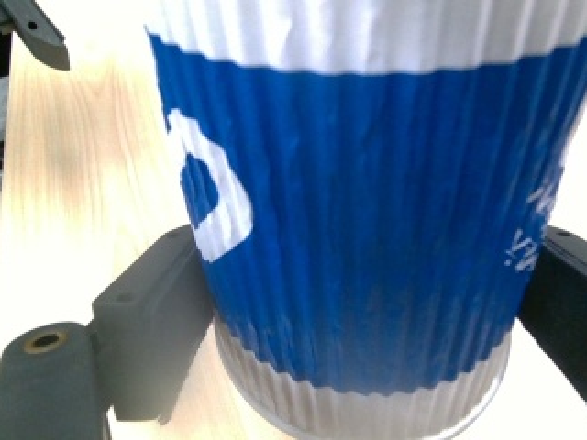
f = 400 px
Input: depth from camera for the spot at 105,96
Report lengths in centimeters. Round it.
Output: 32cm
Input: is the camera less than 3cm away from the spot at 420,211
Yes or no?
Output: no
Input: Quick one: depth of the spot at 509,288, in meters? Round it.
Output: 0.06m
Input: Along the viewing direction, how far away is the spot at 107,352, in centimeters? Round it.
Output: 7cm
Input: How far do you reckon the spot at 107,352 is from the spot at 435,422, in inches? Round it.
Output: 2in
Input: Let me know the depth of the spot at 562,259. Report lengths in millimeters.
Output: 73mm
